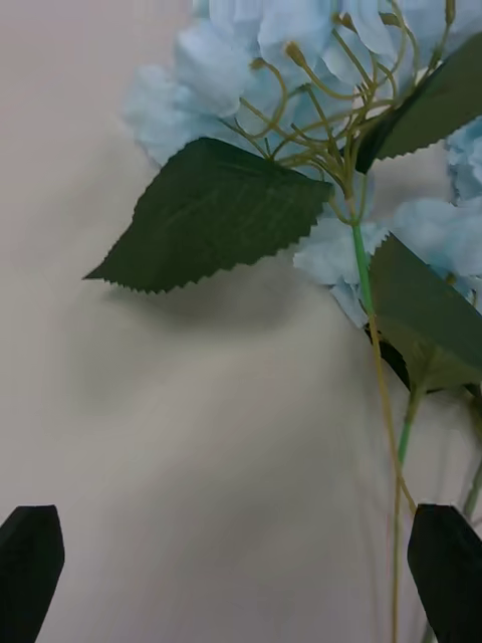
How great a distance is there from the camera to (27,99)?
19.3 centimetres

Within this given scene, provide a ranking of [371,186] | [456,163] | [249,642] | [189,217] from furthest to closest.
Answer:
[456,163]
[371,186]
[249,642]
[189,217]

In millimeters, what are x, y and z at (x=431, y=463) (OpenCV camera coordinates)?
(126, 93, 256)

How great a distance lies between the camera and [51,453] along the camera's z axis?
0.581ft

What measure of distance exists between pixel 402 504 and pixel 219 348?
15.3 centimetres

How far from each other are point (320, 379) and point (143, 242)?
5.17 inches

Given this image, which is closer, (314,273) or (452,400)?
(314,273)

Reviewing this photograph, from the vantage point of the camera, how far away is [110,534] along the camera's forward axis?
7.16 inches

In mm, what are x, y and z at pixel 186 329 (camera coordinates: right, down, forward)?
(-28, 4, 208)

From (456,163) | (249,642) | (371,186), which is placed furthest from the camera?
(456,163)

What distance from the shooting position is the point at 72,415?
18.3cm

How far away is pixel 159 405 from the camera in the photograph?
0.198m

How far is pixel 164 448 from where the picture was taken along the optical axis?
0.642 ft

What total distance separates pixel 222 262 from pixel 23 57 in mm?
153

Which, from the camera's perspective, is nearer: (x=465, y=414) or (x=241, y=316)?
(x=241, y=316)

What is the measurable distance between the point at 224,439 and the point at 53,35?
9.00 inches

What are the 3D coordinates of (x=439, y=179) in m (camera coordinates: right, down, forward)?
(0.151, -0.107, 0.294)

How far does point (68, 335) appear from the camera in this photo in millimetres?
186

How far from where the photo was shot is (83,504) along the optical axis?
0.179m

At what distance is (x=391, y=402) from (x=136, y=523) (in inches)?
6.51

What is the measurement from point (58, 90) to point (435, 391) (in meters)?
0.282

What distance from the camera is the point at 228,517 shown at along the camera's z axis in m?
0.203

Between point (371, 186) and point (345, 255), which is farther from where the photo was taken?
point (371, 186)
